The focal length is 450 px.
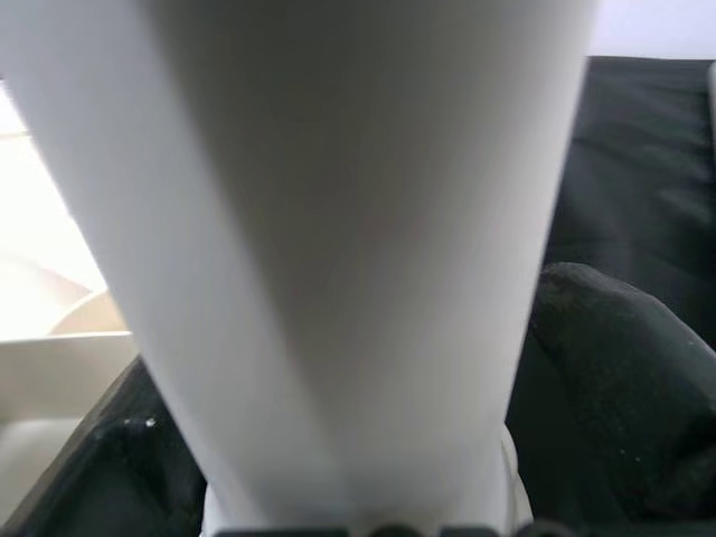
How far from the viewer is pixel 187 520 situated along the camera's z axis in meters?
0.067

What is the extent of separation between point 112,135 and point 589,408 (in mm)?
73

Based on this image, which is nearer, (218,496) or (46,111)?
(46,111)

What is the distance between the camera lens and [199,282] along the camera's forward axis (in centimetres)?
5.0

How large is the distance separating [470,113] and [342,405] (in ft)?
0.128

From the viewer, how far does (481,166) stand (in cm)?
4.5

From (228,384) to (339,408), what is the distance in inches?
0.58

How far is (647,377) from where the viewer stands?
62mm

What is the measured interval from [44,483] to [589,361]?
78mm

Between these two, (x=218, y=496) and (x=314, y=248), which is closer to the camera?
(x=314, y=248)

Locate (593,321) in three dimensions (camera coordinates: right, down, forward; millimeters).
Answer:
(38, 9, 72)

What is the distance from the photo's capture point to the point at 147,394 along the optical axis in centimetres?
6.4

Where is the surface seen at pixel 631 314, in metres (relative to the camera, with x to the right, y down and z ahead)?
(0.041, 0.008, 0.068)

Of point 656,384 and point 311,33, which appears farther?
point 656,384

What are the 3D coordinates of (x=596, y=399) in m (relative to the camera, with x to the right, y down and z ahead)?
(0.036, 0.021, 0.067)

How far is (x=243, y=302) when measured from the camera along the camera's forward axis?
5.0 centimetres

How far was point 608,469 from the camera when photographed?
6.6 centimetres

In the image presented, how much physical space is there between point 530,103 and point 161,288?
0.146 ft

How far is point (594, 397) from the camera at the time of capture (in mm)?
68

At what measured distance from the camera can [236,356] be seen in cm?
5.5
